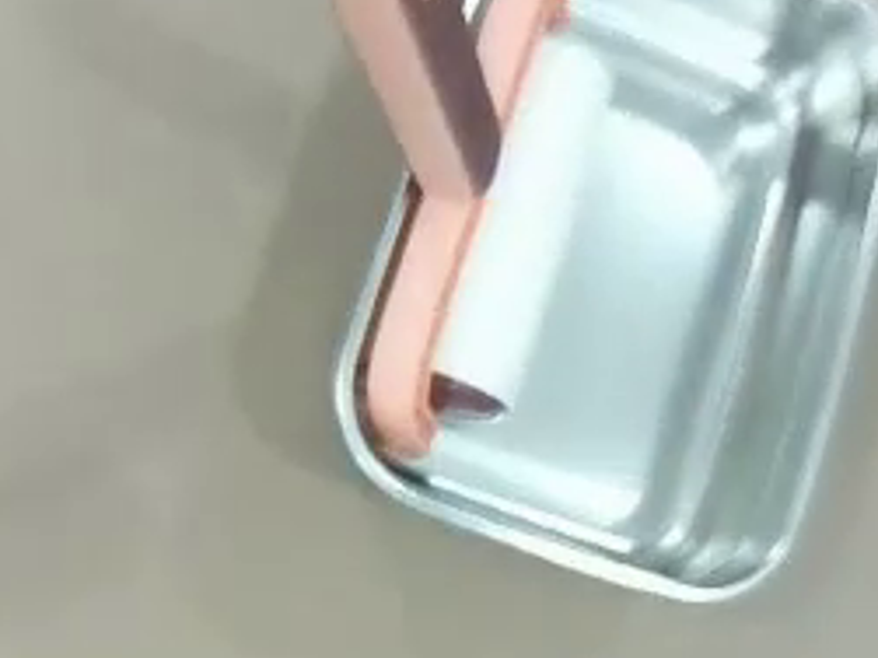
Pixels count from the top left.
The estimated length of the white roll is 0.11 metres.
